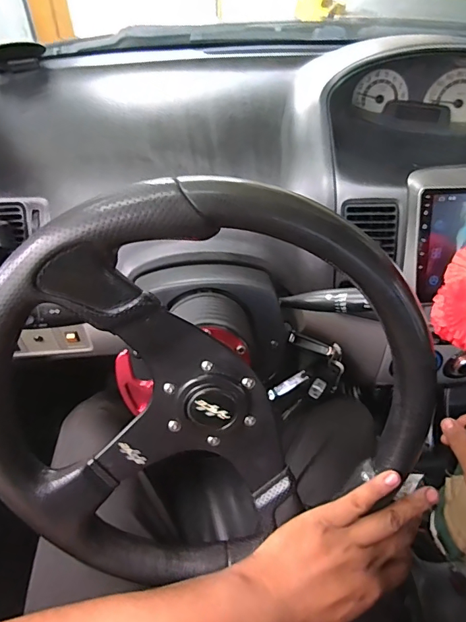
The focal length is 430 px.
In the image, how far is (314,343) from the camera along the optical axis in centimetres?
52.0

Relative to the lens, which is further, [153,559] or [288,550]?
[153,559]

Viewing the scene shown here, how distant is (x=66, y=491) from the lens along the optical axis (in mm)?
336

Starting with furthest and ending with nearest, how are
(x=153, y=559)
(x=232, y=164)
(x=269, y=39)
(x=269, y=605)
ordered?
1. (x=269, y=39)
2. (x=232, y=164)
3. (x=153, y=559)
4. (x=269, y=605)

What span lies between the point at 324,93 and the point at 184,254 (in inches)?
11.36

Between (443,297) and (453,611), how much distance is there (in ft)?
1.617

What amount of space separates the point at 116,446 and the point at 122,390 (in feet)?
0.189

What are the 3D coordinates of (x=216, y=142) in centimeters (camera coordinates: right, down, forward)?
(-2.0, -21.5, 56.2)

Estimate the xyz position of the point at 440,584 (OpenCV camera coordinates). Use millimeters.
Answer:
(304, 400, 602)

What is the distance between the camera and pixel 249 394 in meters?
0.340

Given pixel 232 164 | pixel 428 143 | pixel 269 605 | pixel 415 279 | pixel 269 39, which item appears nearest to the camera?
pixel 269 605

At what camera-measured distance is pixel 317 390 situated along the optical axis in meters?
0.557

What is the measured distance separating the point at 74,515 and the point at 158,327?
169mm

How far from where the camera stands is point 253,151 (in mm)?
559

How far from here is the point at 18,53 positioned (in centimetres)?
64.7

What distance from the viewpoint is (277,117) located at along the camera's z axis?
586mm

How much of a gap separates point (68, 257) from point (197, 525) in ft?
1.606

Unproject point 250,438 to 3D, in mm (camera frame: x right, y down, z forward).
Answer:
(15, 106, 351)

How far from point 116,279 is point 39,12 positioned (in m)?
1.701

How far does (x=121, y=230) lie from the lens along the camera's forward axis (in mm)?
256

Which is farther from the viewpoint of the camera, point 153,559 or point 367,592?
point 153,559

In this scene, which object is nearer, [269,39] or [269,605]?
[269,605]

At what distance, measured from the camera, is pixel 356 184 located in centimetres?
50.8
